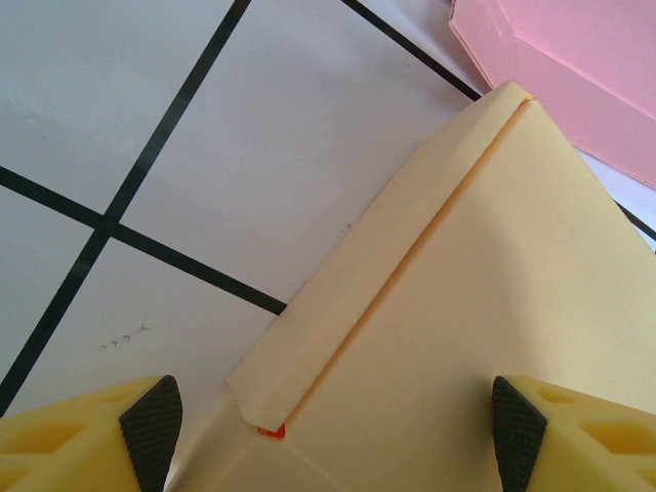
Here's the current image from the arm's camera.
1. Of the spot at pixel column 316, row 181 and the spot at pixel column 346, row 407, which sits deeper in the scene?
The spot at pixel column 316, row 181
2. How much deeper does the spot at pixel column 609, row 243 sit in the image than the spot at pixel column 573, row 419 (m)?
0.040 m
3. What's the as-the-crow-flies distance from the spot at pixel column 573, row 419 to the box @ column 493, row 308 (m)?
0.030 m
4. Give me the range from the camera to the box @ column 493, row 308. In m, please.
0.095 m
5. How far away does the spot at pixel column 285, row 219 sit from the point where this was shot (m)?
0.119 m
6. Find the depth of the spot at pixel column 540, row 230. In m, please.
0.101 m
